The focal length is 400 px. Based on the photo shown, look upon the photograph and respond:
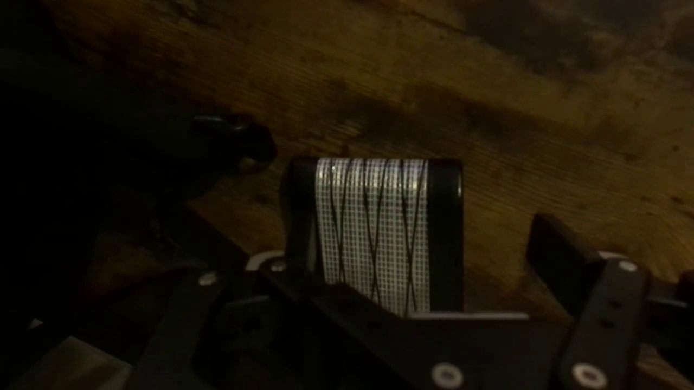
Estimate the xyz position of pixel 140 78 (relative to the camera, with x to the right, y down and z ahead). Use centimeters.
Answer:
(-12.5, -7.0, 23.8)

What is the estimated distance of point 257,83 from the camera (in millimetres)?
225

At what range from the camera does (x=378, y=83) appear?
212 mm

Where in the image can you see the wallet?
(373, 227)

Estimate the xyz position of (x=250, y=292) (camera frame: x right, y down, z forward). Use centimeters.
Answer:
(-2.8, 2.7, 11.2)

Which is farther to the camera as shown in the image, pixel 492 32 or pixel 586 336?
pixel 492 32

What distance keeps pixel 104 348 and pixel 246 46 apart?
0.26 metres

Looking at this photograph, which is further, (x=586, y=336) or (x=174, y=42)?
(x=174, y=42)

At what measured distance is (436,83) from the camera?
206 millimetres

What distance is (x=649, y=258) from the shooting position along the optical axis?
21.1 centimetres

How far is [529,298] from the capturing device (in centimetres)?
23.1

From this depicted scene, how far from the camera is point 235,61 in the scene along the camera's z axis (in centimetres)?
22.3

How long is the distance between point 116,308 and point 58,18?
0.649 ft

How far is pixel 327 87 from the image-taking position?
0.22 meters

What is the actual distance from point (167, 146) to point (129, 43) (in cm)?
10.5

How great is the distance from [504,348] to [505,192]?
0.14 m

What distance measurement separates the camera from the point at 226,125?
0.18m

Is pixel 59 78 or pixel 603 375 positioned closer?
pixel 603 375
